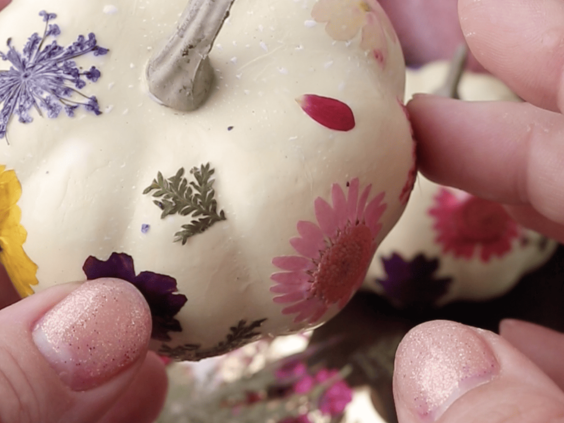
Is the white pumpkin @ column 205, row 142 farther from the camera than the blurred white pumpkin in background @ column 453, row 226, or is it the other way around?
blurred white pumpkin in background
